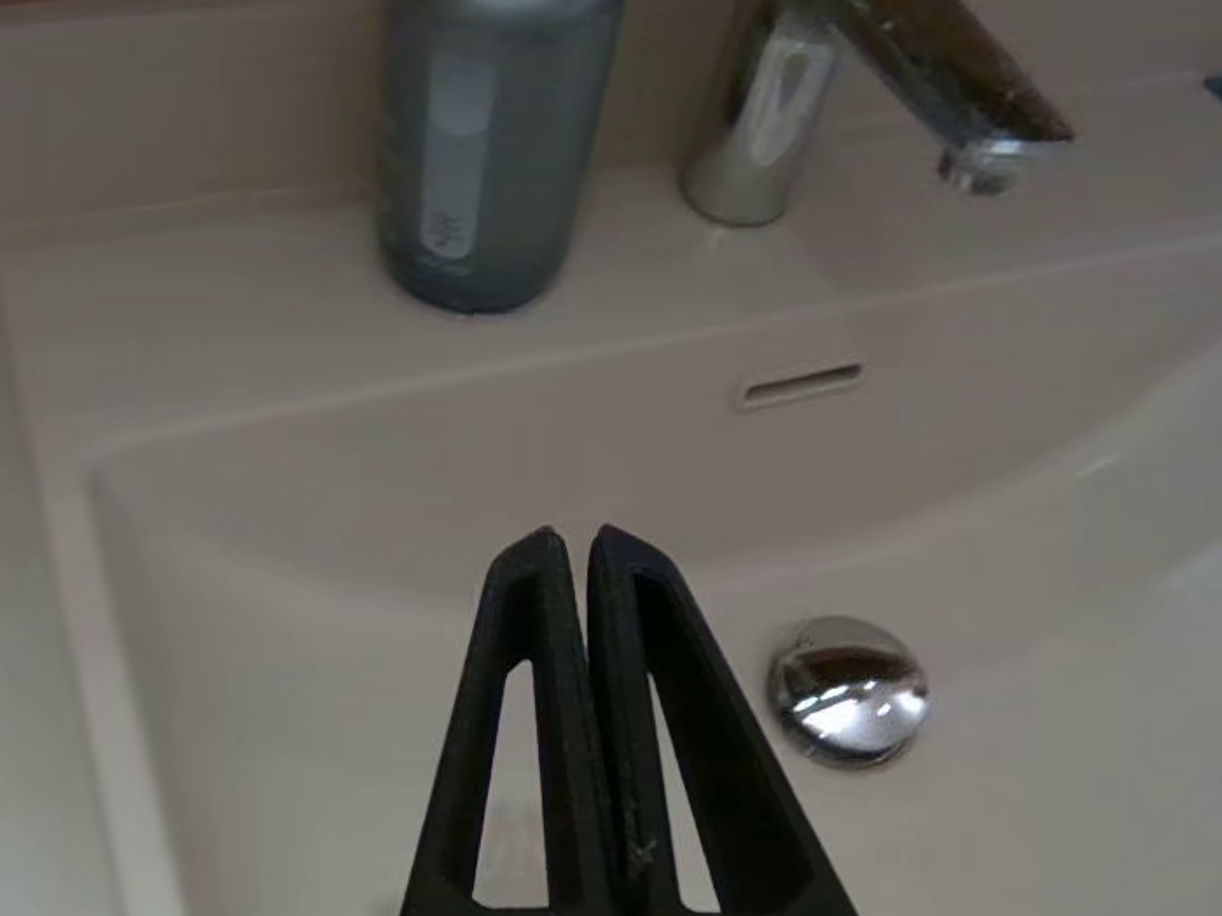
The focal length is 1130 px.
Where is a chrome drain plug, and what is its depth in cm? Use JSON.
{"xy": [847, 687], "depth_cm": 48.1}
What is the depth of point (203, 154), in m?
0.439
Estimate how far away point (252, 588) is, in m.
0.441
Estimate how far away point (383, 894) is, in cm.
39.6
